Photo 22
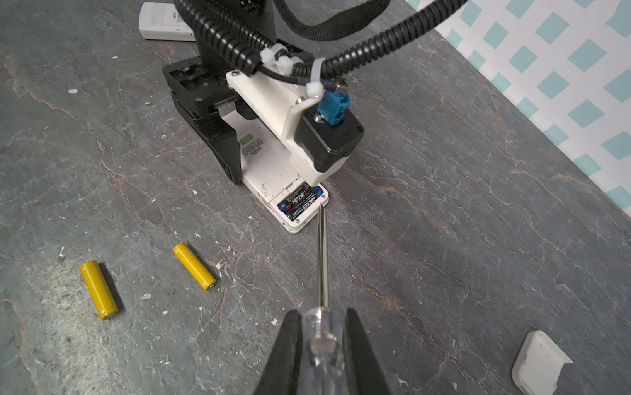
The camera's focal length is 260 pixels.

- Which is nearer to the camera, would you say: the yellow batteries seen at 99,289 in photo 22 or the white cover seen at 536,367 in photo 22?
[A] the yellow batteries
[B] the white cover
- [A] the yellow batteries
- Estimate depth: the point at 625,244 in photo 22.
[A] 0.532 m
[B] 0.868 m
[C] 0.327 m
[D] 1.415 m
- [C] 0.327 m
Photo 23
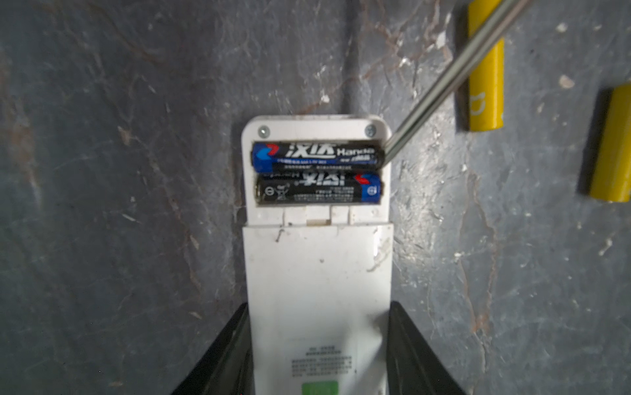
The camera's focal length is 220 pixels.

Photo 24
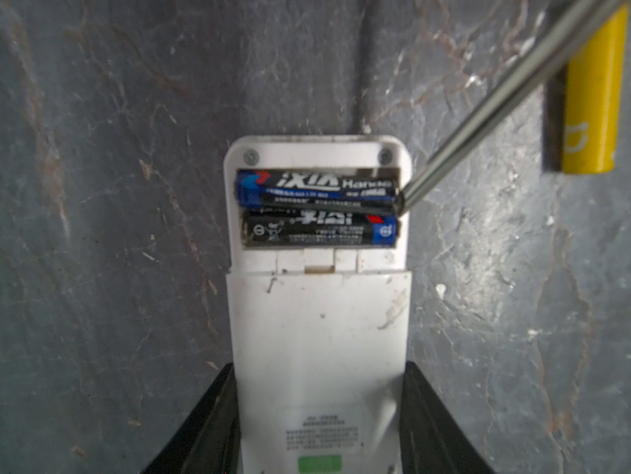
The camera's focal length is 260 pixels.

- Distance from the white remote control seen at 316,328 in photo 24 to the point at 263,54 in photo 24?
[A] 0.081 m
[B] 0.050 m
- [A] 0.081 m
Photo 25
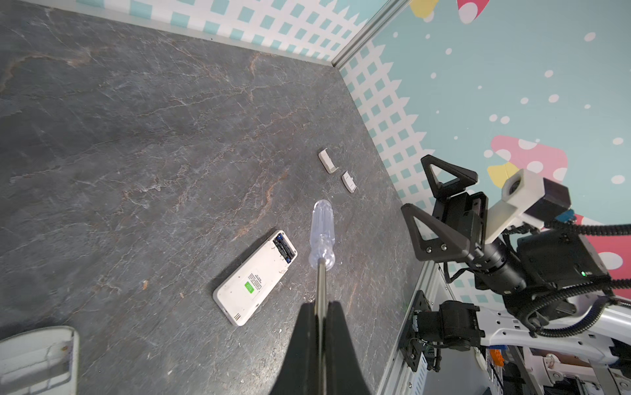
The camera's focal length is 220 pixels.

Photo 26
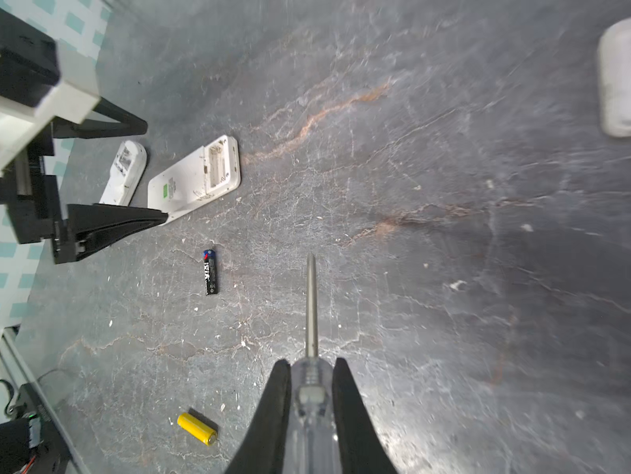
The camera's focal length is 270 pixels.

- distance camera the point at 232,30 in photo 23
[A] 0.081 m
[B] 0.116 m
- [A] 0.081 m
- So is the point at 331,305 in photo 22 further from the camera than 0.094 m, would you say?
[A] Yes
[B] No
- [A] Yes
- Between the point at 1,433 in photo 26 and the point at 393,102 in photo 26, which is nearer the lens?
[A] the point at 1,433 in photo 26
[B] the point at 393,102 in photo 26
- [B] the point at 393,102 in photo 26
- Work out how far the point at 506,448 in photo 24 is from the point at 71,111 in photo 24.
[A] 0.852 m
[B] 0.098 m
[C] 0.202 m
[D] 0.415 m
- [C] 0.202 m
